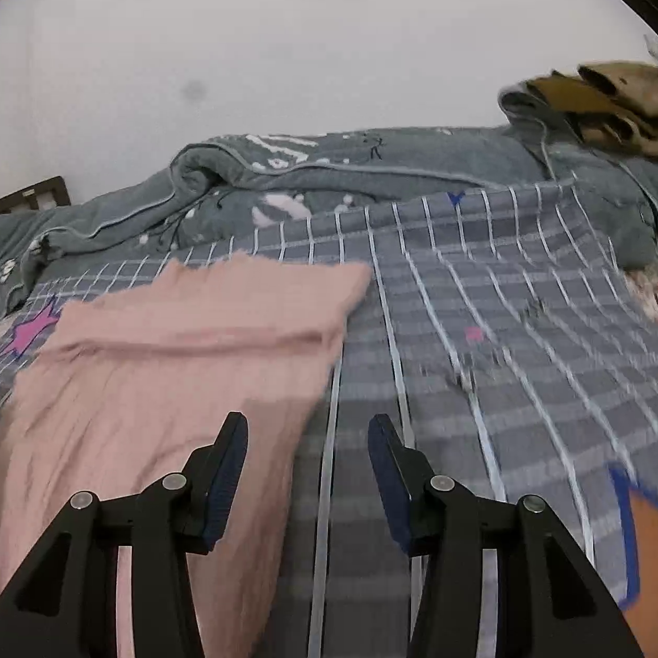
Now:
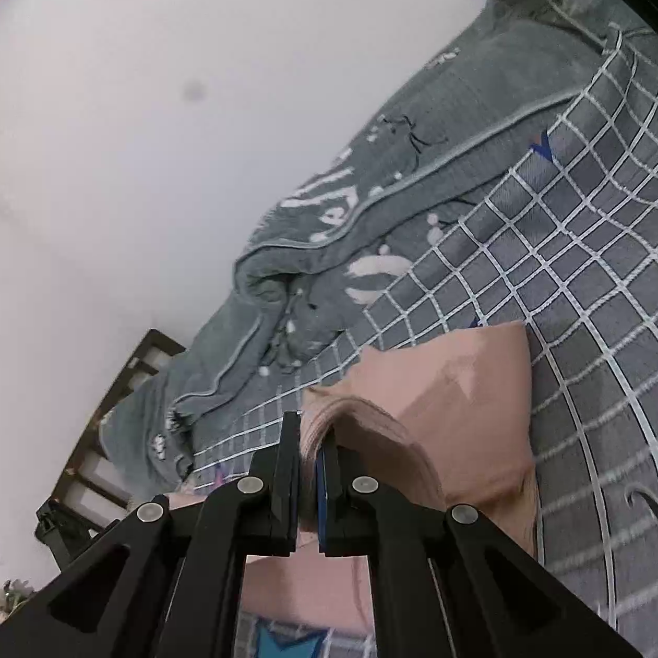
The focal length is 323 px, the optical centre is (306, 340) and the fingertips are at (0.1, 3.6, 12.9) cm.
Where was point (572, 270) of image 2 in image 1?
[428, 267]
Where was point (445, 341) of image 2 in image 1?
[306, 266]
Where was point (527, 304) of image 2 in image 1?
[381, 271]
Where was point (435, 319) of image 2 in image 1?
[305, 256]
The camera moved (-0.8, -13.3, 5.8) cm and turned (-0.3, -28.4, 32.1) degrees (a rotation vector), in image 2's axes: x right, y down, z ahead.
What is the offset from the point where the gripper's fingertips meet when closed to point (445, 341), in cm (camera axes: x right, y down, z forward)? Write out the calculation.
In image 1: (306, 266)
Lens distortion: small
With the camera's turn undone = (306, 266) rotated by (0.3, 28.4, -32.1) degrees = (424, 222)
Parallax in y = 222 - 341 = -119 px
Pixels from centre = 222 - 340 = -118 px
Depth = (focal length × move down - pixels from centre × move ahead) / parallax = (323 × (-13.3) - (-118) × 5.8) / (-119) = (-4295.9 - (-684.4)) / (-119) = -3611.5 / (-119) = 30.3 cm
Right of the camera ≈ 14.0 cm
Down from the camera ≈ 0.1 cm
From the fingertips = (right, down, depth) - fingertips = (14.0, 0.1, 30.3) - (0.1, 3.6, 12.9) = (13.9, -3.5, 17.4) cm
Would closing now pinch that exact spot? no
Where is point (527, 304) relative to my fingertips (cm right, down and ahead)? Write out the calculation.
In image 1: (381, 271)
Lens distortion: large, but it has little effect on this depth
With the camera's turn undone = (381, 271) rotated by (0.3, 28.4, -32.1) degrees = (511, 165)
Parallax in y = 165 - 304 = -139 px
Pixels from centre = 165 - 340 = -175 px
Depth = (focal length × move down - pixels from centre × move ahead) / parallax = (323 × (-13.3) - (-175) × 5.8) / (-139) = (-4295.9 - (-1015)) / (-139) = -3280.9 / (-139) = 23.6 cm
Right of the camera ≈ 19.5 cm
Down from the camera ≈ -3.1 cm
From the fingertips = (right, down, depth) - fingertips = (19.5, -3.1, 23.6) - (0.1, 3.6, 12.9) = (19.4, -6.7, 10.7) cm
Would closing now pinch that exact spot? no
